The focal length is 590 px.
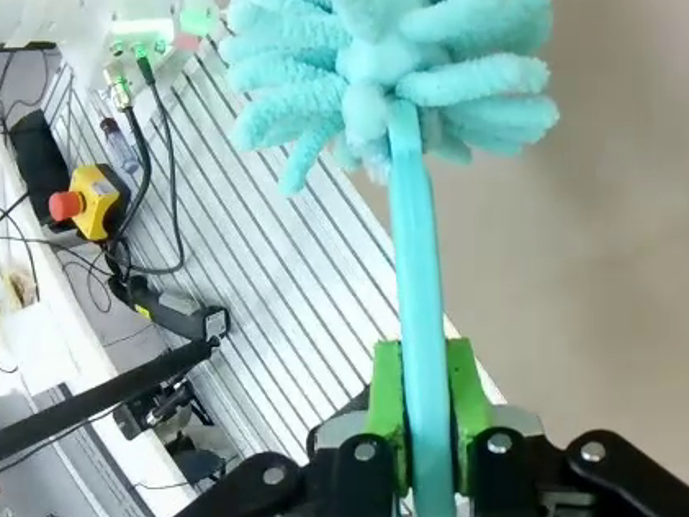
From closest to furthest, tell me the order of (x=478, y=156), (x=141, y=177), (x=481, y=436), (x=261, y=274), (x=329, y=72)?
(x=481, y=436) < (x=329, y=72) < (x=478, y=156) < (x=261, y=274) < (x=141, y=177)

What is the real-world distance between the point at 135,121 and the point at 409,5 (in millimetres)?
585

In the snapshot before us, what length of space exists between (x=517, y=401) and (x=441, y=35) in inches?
11.51

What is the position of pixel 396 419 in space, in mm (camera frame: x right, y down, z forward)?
(11, 35, 124)

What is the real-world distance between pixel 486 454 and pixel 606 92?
0.832 feet

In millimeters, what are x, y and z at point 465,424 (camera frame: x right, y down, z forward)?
(25, 36, 122)

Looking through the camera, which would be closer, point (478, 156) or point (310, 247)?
point (478, 156)

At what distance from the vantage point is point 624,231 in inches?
12.12

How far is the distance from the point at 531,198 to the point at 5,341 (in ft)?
3.120

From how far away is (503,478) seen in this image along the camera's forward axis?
0.334 ft

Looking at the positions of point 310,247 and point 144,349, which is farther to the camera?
point 144,349

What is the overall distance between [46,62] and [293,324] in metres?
2.121

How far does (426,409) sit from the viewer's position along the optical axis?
0.126m

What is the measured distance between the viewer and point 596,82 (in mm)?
294

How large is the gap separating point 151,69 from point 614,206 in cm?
54.7

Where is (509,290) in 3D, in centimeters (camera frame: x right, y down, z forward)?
(10.3, 2.1, 35.8)

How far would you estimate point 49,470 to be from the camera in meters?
0.876

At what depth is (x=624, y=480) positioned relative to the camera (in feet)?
0.316

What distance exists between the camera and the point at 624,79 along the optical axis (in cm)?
28.5

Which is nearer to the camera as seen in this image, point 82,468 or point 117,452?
point 117,452

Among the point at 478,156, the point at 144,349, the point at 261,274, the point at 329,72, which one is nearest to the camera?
the point at 329,72

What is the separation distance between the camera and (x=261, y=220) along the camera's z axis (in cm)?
65.6

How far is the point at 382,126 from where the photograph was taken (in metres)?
0.152
